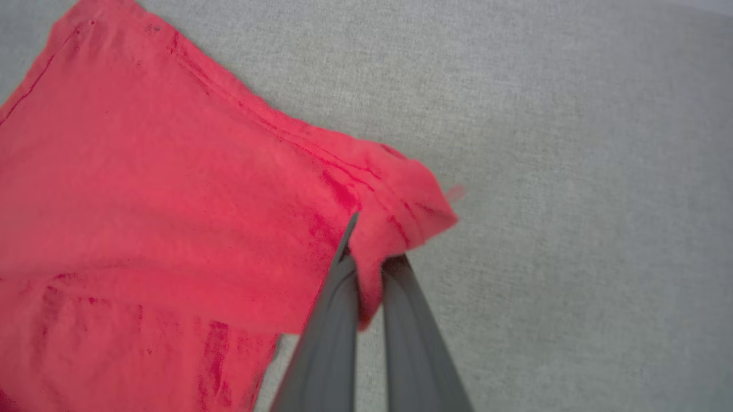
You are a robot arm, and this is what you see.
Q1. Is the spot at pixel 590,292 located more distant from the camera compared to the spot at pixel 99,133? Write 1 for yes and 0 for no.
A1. 0

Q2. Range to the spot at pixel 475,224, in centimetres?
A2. roughly 17.1 centimeters

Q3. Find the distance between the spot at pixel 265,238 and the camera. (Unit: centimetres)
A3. roughly 17.2 centimeters

